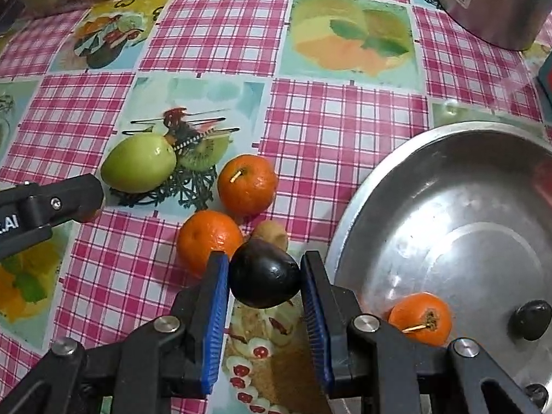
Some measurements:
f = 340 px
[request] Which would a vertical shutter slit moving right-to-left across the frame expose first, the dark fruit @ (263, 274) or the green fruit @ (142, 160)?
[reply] the dark fruit
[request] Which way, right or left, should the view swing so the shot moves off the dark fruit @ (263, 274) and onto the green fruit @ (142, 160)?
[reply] left
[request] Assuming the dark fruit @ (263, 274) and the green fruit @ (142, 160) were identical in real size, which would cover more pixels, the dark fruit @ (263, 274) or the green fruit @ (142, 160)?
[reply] the dark fruit
